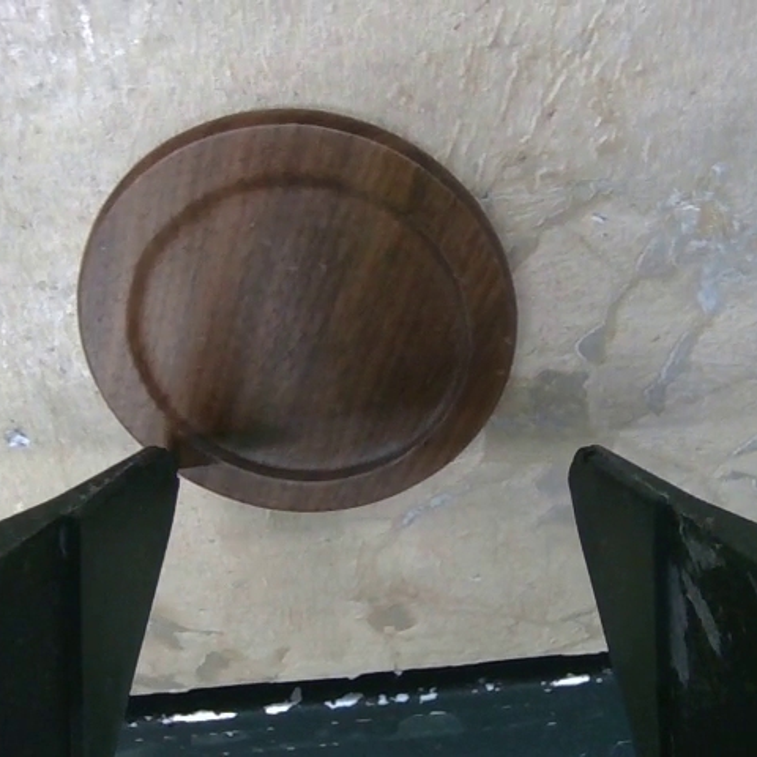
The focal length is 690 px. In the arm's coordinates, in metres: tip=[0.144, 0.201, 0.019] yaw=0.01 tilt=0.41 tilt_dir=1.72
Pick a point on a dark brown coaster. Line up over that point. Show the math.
Dark brown coaster: pixel (298, 308)
Going straight down, the gripper lands at: (374, 446)
Gap right in the image ~ -0.015 m
Gap up in the image ~ 0.033 m
Image right, in the arm's axes = (cos(yaw), sin(yaw)) = (cos(0.01), sin(0.01)) = (1.000, 0.010)
Image up, in the arm's axes = (-sin(yaw), cos(yaw)) = (-0.010, 1.000)
Move = gap right * image right + gap up * image up = -0.015 * (1.000, 0.010) + 0.033 * (-0.010, 1.000) = (-0.015, 0.033) m
New position = tip + move = (0.144, 0.201) + (-0.015, 0.033) = (0.129, 0.234) m
Length of the move = sqrt((-0.015)**2 + 0.033**2) = 0.036 m
Lined up before moving (within 0.02 m)? 0.036 >= 0.02, so no
